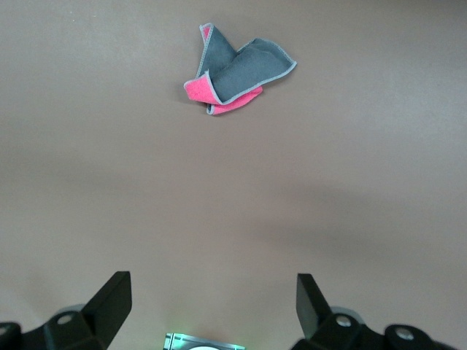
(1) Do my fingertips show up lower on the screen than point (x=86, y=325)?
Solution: no
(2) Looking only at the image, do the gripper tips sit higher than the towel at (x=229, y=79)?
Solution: no
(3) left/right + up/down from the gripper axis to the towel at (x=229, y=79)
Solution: right: 0.004 metres and up: 0.186 metres
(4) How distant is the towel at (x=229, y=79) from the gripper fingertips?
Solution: 0.390 metres
